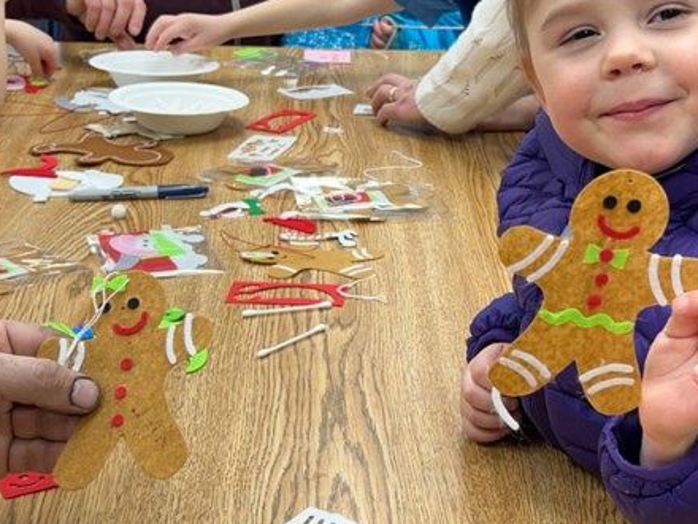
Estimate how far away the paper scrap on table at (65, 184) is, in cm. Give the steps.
Edges: (12, 189), (123, 178)
True span ≈ 15.5 cm
Span in the image = sqrt((123 - 12)^2 + (189 - 178)^2) = 112 px
Focal length ≈ 1180 px
Distance from the camera = focal length * true span / span in the image = 1180 * 15.5 / 112 = 163.3 cm
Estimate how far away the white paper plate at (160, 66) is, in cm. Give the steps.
Edges: (91, 66), (217, 61)
True span ≈ 23.0 cm
Span in the image = sqrt((217 - 91)^2 + (66 - 61)^2) = 126 px
Distance from the camera = focal length * true span / span in the image = 1180 * 23.0 / 126 = 215.4 cm
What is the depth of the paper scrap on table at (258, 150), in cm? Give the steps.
Edges: (229, 158), (296, 139)
True span ≈ 11.0 cm
Span in the image = sqrt((296 - 229)^2 + (158 - 139)^2) = 70 px
Distance from the camera = focal length * true span / span in the image = 1180 * 11.0 / 70 = 185.4 cm
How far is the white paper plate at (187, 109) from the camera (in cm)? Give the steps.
Edges: (108, 102), (249, 102)
True span ≈ 23.1 cm
Span in the image = 249 - 108 = 141 px
Distance from the camera = focal length * true span / span in the image = 1180 * 23.1 / 141 = 193.3 cm
